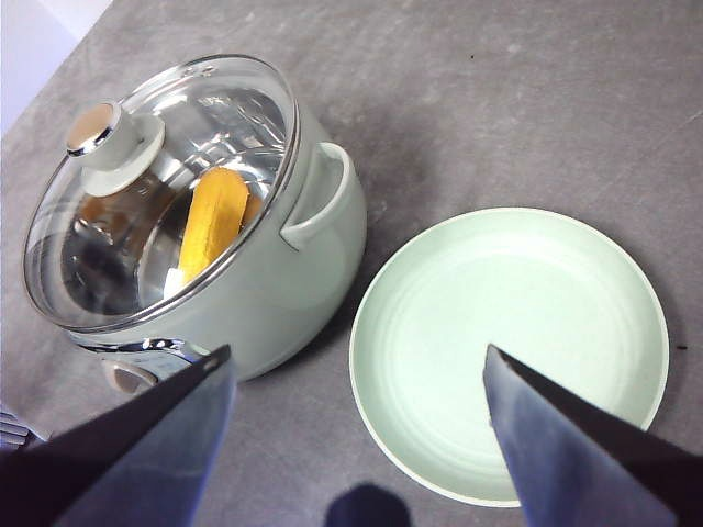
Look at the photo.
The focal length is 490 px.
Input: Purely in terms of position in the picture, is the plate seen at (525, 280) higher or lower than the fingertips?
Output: higher
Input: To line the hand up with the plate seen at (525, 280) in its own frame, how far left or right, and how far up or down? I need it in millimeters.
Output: 119 right, then 69 down
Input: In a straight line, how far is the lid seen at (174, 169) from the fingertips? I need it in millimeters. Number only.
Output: 401
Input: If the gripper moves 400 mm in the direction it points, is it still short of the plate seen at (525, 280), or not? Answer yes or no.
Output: no
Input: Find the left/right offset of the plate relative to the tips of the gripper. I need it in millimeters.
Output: 119 right
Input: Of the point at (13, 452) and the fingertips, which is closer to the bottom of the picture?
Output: the point at (13, 452)
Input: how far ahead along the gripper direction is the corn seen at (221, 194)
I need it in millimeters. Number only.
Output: 286
